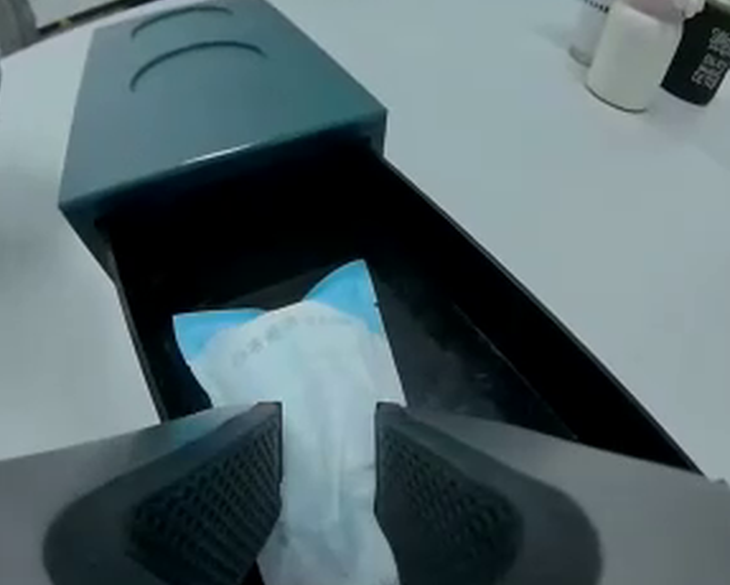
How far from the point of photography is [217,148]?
0.144 meters

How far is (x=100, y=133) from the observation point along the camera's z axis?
0.483 ft

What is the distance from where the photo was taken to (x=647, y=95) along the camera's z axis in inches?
11.25

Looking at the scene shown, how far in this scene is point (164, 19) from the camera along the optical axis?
233mm

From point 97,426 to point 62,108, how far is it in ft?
1.066

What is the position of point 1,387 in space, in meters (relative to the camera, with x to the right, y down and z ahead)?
(-0.180, 0.058, 0.148)

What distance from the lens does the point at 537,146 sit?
0.265 metres

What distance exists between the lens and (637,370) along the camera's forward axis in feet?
0.569

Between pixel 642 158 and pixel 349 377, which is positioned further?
pixel 642 158

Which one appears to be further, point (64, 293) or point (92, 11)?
point (92, 11)

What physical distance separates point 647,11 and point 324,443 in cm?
38.4

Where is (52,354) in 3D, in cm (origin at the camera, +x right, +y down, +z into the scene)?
(-15.6, 3.8, 16.1)

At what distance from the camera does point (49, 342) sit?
0.164 m

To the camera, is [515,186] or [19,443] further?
[515,186]

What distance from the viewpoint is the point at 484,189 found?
0.237 metres

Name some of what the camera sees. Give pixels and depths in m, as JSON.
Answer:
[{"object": "packet", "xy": [298, 377], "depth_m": 0.133}]

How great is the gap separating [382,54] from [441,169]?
184 mm

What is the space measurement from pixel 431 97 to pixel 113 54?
25.2 centimetres
